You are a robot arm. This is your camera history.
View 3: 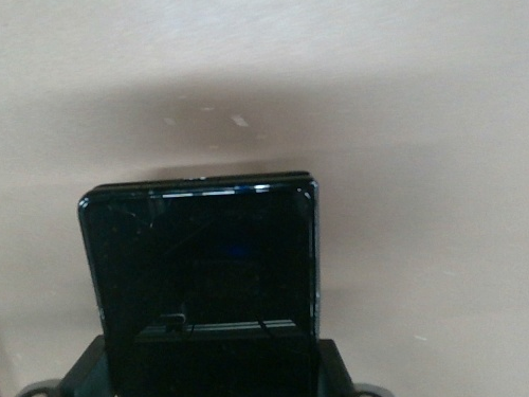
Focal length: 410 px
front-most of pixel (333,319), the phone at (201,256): The phone at (201,256).
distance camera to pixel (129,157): 0.171 m.
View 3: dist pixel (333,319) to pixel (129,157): 0.121 m.
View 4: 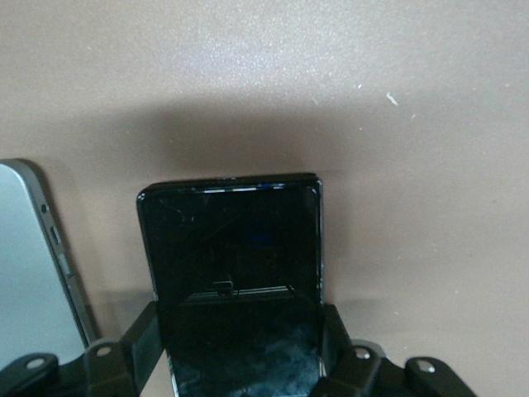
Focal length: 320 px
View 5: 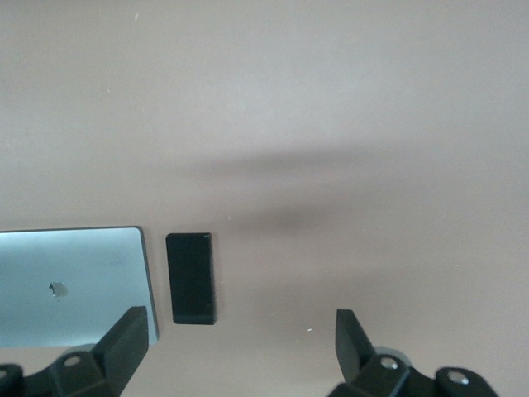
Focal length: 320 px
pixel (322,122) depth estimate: 0.467 m.
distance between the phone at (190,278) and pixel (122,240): 0.125 m.
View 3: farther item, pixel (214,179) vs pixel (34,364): Pixel (34,364).
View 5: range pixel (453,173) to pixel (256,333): 0.406 m.
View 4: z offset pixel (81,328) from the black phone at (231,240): 0.024 m.
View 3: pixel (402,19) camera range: 0.157 m.
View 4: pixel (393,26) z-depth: 0.113 m.
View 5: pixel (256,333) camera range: 0.547 m.
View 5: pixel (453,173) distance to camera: 0.473 m.
